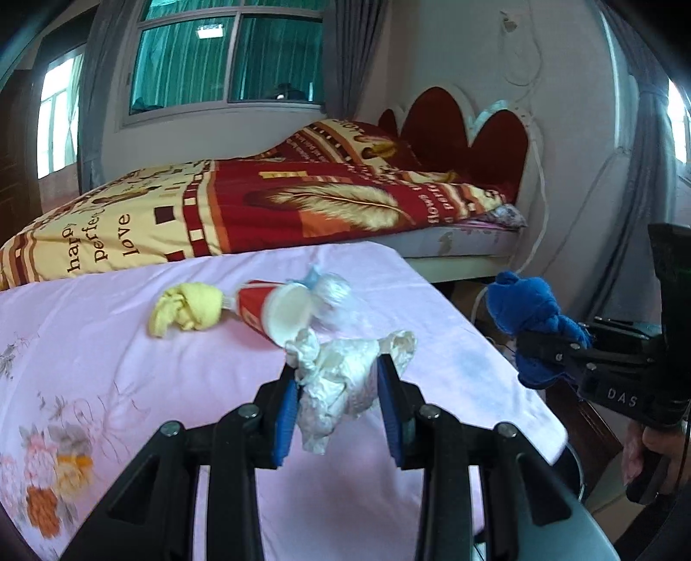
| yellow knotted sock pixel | (190, 307) |
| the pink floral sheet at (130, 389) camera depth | 20.9 centimetres |
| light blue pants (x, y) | not in frame |
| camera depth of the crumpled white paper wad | 10.8 centimetres |
